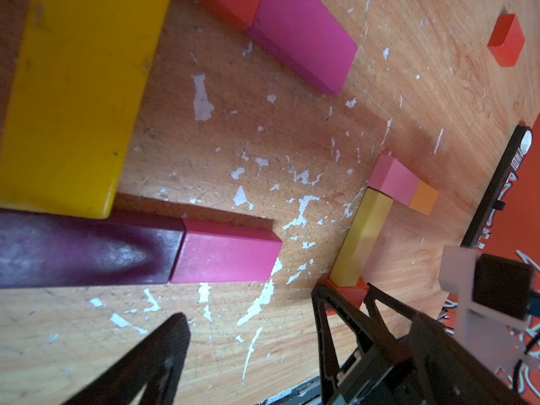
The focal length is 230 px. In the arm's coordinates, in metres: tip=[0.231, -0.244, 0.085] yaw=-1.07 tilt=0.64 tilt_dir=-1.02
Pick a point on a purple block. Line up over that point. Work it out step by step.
Purple block: at (71, 249)
Going straight down, the gripper lands at: (244, 256)
Error right in the picture ≈ -0.066 m
Error up in the picture ≈ 0.033 m
Picture right, in the arm's axes = (cos(yaw), sin(yaw)) = (cos(-1.07), sin(-1.07)) = (0.480, -0.877)
Picture up, in the arm's axes = (-sin(yaw), cos(yaw)) = (0.877, 0.480)
Move = error right · picture right + error up · picture up = -0.066 · (0.480, -0.877) + 0.033 · (0.877, 0.480) = (-0.003, 0.074) m
Goal = tip + move = (0.231, -0.244) + (-0.003, 0.074) = (0.228, -0.170) m
Length of the move = √((-0.003)² + 0.074²) = 0.074 m
Lined up already (within 0.02 m)? 0.074 ≥ 0.02, so no
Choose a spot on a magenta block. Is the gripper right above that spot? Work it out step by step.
Magenta block: at (224, 252)
Going straight down, the gripper lands at: (244, 256)
Error right in the picture ≈ -0.011 m
Error up in the picture ≈ 0.007 m
Picture right, in the arm's axes = (cos(yaw), sin(yaw)) = (cos(-1.07), sin(-1.07)) = (0.480, -0.877)
Picture up, in the arm's axes = (-sin(yaw), cos(yaw)) = (0.877, 0.480)
Move = error right · picture right + error up · picture up = -0.011 · (0.480, -0.877) + 0.007 · (0.877, 0.480) = (0.001, 0.013) m
Goal = tip + move = (0.231, -0.244) + (0.001, 0.013) = (0.232, -0.231) m
Length of the move = √(0.001² + 0.013²) = 0.013 m
Lined up (within 0.02 m)? 0.013 < 0.02, so yes
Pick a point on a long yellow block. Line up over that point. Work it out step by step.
Long yellow block: at (71, 105)
Going straight down, the gripper lands at: (244, 256)
Error right in the picture ≈ -0.051 m
Error up in the picture ≈ 0.079 m
Picture right, in the arm's axes = (cos(yaw), sin(yaw)) = (cos(-1.07), sin(-1.07)) = (0.480, -0.877)
Picture up, in the arm's axes = (-sin(yaw), cos(yaw)) = (0.877, 0.480)
Move = error right · picture right + error up · picture up = -0.051 · (0.480, -0.877) + 0.079 · (0.877, 0.480) = (0.045, 0.083) m
Goal = tip + move = (0.231, -0.244) + (0.045, 0.083) = (0.276, -0.161) m
Length of the move = √(0.045² + 0.083²) = 0.094 m
Lined up already (within 0.02 m)? 0.094 ≥ 0.02, so no
